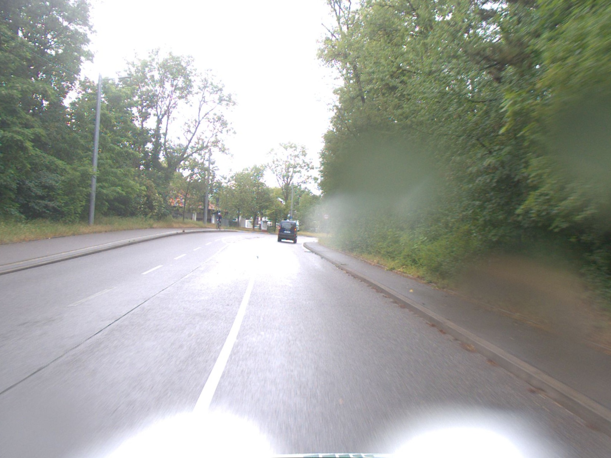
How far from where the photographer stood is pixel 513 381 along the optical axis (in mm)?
6226

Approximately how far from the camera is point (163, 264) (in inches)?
771

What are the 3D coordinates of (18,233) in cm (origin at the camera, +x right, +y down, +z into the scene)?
(-1134, 15, 2467)

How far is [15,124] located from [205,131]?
35648 millimetres

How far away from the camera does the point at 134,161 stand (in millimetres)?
54198

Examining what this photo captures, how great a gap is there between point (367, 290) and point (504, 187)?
160 inches

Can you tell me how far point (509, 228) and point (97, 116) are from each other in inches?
1285

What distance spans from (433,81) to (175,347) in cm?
745

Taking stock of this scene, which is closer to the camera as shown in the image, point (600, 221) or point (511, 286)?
point (600, 221)

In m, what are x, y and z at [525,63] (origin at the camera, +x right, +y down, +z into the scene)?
(3.05, -2.19, 8.48)

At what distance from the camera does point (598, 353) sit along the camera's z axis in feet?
22.9

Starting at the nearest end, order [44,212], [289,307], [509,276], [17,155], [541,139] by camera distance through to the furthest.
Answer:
1. [541,139]
2. [289,307]
3. [509,276]
4. [17,155]
5. [44,212]

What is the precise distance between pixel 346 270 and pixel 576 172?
1375 centimetres

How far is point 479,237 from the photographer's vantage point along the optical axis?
606 inches

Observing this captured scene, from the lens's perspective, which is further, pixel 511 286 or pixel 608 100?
pixel 511 286

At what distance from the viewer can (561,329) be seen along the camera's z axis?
28.0ft

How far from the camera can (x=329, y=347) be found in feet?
25.4

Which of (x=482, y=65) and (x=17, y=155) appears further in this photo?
(x=17, y=155)

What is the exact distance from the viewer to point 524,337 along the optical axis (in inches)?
313

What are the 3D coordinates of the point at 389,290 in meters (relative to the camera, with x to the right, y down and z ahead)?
(1.93, 1.34, 14.05)

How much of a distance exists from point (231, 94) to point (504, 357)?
57859 mm

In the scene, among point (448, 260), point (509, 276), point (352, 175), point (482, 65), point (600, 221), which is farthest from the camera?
point (352, 175)

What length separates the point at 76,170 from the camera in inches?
1355
